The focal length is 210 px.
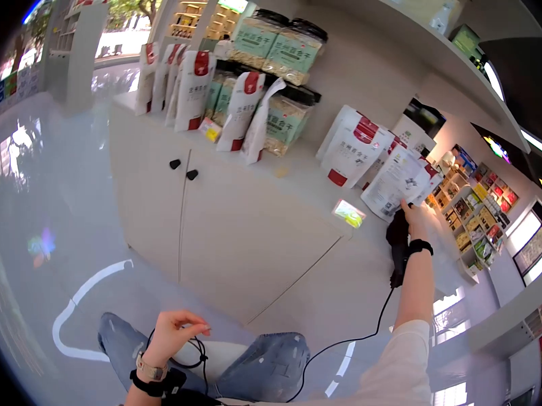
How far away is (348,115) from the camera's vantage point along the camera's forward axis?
506 mm

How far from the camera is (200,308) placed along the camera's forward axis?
0.924 m

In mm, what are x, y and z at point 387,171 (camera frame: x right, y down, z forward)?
(316, -89, 503)

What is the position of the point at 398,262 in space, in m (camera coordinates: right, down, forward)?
(0.293, 0.136, 0.400)

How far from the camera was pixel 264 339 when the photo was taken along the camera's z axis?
637 millimetres

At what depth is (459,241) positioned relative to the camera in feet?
8.618

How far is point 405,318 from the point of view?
0.892 feet

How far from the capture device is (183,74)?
1.161 feet

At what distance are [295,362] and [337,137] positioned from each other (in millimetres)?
700

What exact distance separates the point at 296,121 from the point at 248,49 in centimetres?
26.0

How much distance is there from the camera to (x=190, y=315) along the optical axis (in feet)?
0.896

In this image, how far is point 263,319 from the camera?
757 millimetres

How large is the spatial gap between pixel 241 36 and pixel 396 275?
2.421 ft

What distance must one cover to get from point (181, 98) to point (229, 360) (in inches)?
30.21

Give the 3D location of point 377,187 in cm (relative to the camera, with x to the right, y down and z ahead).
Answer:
(29.6, -4.4, 52.7)

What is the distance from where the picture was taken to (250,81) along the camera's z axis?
0.394m
